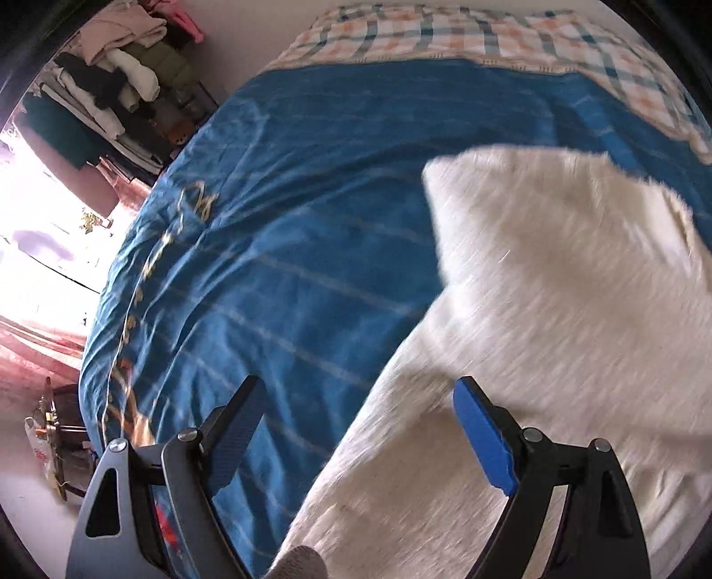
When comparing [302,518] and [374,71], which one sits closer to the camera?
[302,518]

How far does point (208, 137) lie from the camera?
395mm

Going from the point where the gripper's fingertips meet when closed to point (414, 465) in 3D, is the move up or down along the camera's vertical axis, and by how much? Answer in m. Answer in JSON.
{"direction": "down", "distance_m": 0.075}

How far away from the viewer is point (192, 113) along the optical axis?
3.956 feet

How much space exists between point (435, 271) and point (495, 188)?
89 millimetres

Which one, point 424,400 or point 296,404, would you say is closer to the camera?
point 424,400

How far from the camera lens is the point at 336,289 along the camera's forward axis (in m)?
0.23

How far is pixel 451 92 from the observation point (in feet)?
0.94

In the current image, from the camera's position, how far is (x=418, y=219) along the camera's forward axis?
234mm

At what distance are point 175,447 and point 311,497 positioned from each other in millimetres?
137

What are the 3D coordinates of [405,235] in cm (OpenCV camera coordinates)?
(4.1, -5.7, 23.3)

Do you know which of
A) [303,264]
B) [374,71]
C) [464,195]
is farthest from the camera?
[374,71]

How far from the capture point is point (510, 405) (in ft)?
0.48

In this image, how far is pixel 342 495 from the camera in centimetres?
15.2

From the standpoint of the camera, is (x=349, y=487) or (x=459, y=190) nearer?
(x=349, y=487)

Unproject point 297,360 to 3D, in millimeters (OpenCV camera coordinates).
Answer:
(-51, 49, 220)

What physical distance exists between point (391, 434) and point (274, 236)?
22.0 centimetres

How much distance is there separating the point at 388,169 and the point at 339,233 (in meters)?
0.09

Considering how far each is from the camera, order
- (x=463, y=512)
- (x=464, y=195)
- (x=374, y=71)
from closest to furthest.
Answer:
(x=463, y=512), (x=464, y=195), (x=374, y=71)

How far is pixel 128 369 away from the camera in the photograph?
10.77 inches

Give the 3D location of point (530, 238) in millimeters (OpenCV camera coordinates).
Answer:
(132, -47, 175)

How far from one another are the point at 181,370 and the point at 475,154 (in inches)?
14.53

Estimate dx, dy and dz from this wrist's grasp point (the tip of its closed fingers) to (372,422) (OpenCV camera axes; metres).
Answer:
(0.009, 0.042, 0.030)

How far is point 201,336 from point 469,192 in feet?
0.97

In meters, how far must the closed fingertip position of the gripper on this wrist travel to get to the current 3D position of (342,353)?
0.08

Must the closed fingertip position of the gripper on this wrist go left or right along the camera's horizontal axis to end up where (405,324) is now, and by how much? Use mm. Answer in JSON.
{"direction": "right", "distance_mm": 36}

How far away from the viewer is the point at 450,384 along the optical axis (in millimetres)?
160
